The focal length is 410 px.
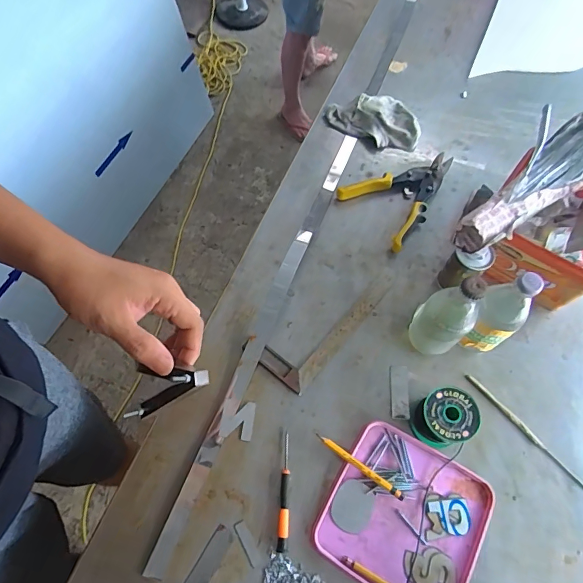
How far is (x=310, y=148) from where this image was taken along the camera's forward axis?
806 mm

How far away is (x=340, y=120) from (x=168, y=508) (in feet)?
2.41

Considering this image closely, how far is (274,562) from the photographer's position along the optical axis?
0.49 m

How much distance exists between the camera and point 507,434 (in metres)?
0.57

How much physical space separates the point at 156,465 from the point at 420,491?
355mm

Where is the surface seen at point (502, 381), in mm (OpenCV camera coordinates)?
(311, 133, 605)

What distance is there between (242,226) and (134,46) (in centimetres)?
84.9

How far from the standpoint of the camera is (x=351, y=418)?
22.69 inches

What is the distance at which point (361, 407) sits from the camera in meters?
0.58

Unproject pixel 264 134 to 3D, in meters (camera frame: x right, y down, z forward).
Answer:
(-0.122, -0.704, 1.870)

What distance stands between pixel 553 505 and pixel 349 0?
8.737 ft

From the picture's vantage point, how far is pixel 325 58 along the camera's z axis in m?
2.05

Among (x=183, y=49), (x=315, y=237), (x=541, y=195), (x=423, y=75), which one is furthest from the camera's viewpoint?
(x=183, y=49)

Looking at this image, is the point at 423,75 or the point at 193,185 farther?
the point at 193,185

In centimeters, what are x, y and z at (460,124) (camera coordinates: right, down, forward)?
(33.6, -33.2, 83.7)

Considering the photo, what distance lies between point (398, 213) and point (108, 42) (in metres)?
1.60

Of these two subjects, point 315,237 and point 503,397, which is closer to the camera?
point 503,397

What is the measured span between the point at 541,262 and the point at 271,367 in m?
0.41

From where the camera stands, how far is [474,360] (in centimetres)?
61.6

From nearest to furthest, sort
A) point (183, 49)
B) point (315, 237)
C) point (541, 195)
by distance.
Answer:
1. point (541, 195)
2. point (315, 237)
3. point (183, 49)

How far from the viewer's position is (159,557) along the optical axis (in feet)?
1.61

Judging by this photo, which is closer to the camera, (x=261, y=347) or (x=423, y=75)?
(x=261, y=347)

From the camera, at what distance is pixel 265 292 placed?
669mm
